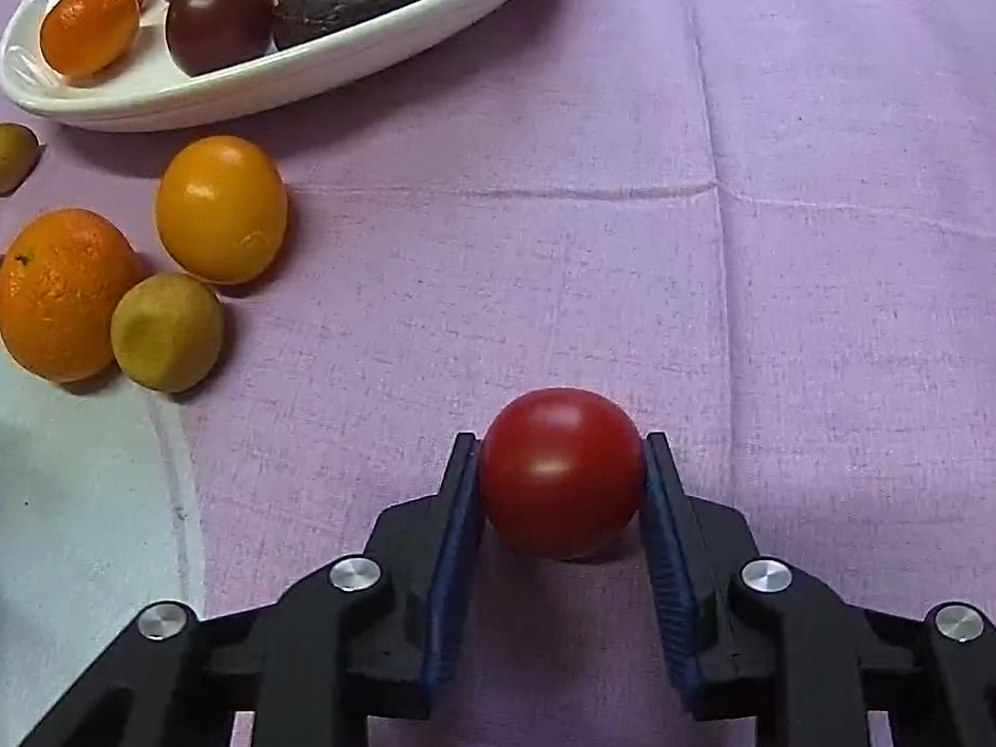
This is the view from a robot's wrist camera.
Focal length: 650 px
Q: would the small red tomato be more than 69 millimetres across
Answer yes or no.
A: no
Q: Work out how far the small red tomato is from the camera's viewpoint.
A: 101 millimetres
